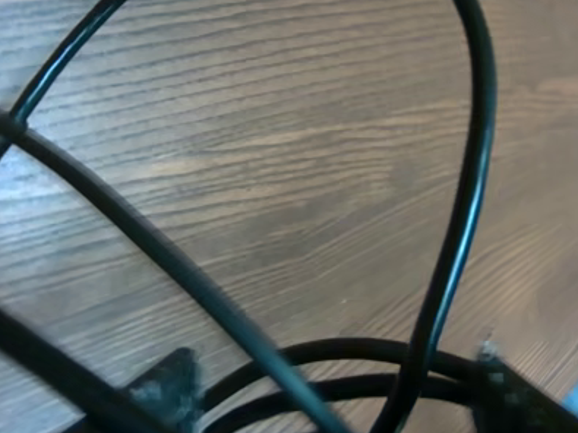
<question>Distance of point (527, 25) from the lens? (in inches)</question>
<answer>21.6 inches</answer>
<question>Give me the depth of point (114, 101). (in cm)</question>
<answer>28.4 centimetres</answer>
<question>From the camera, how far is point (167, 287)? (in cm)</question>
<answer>30.4 centimetres</answer>
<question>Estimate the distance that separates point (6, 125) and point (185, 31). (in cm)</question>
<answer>11.7 centimetres</answer>
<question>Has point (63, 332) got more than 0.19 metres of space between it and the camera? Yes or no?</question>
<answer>yes</answer>
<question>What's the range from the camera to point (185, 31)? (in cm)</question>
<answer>30.6 centimetres</answer>
